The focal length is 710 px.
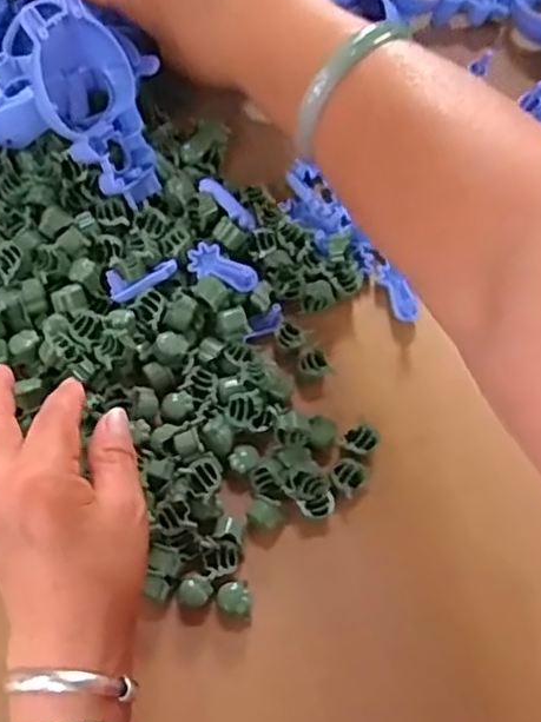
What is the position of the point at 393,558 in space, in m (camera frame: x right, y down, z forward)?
(0.064, 0.106, 0.371)

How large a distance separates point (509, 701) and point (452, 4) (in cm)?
43.4

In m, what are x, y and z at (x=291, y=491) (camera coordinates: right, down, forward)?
(0.010, 0.068, 0.360)

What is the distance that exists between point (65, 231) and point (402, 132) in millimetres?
180

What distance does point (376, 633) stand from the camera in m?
0.35

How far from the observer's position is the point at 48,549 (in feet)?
0.83

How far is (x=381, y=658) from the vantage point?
1.129 ft

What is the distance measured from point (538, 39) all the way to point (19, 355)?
1.306ft

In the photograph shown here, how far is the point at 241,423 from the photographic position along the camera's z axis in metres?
0.37

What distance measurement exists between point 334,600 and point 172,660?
89mm

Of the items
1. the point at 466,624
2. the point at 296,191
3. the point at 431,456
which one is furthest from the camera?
the point at 296,191

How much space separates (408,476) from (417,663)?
0.324 feet

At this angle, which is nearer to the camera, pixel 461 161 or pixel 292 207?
pixel 461 161

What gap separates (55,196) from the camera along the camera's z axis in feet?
1.34

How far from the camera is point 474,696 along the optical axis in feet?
1.12

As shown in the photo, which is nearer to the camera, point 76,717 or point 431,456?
point 76,717

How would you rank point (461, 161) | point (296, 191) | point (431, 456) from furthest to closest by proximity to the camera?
point (296, 191)
point (431, 456)
point (461, 161)

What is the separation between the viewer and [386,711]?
0.33 meters

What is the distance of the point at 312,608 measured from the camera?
349 millimetres

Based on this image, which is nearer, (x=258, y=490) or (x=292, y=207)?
(x=258, y=490)

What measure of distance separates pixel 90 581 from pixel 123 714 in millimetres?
58

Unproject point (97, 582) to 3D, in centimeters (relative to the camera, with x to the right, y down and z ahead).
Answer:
(-6.6, 8.5, 25.6)

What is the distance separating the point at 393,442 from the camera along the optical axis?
0.40 meters
